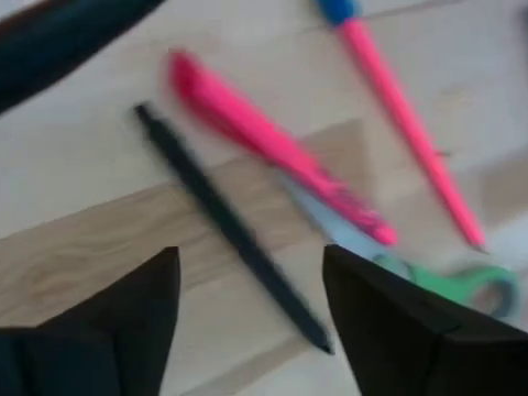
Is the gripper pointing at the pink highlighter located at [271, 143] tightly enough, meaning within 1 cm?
no
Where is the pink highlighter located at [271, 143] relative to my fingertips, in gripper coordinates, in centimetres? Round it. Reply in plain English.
You'd move 1 cm right, 3 cm up and 5 cm forward.
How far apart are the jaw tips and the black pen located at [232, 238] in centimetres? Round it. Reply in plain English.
Something like 4 cm.
